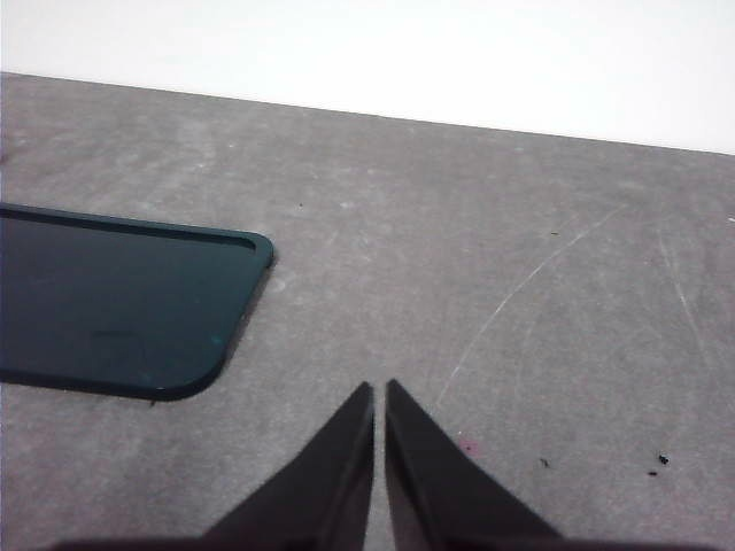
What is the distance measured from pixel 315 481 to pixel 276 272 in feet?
0.966

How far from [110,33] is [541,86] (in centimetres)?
55.6

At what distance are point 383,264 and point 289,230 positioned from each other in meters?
0.086

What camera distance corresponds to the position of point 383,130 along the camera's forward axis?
0.649 m

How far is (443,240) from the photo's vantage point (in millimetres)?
429

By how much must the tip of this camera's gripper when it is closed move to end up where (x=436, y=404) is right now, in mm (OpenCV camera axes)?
(31, 40, 153)

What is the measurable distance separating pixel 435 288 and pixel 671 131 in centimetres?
49.9

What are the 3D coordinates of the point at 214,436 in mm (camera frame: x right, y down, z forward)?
(-77, 77, 246)

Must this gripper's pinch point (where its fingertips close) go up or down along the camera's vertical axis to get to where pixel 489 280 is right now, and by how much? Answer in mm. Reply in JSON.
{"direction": "up", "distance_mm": 25}

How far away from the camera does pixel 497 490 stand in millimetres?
77

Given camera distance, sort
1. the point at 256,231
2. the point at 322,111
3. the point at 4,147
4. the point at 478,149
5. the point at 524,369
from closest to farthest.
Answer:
the point at 524,369
the point at 256,231
the point at 4,147
the point at 478,149
the point at 322,111

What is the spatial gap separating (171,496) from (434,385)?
14.0cm

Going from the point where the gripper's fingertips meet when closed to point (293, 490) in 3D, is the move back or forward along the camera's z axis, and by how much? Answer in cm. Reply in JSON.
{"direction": "back", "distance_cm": 4.6}

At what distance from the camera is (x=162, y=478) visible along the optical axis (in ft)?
0.743

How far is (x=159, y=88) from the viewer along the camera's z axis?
0.700 metres

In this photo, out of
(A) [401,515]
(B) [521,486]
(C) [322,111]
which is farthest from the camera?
(C) [322,111]

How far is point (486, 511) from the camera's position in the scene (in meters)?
0.071

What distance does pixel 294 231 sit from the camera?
16.40 inches

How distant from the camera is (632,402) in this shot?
0.291 m

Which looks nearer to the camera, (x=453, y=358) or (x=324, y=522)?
(x=324, y=522)

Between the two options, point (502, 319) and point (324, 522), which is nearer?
point (324, 522)

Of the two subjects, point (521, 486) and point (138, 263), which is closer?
point (521, 486)

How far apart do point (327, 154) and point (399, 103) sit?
175mm

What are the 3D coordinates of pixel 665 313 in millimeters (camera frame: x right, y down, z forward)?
(204, 28, 368)

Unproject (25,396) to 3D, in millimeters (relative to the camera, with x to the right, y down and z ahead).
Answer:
(-172, 60, 255)

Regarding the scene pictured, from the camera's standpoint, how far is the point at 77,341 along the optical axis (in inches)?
11.24

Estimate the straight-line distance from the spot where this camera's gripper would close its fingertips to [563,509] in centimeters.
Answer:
15.5
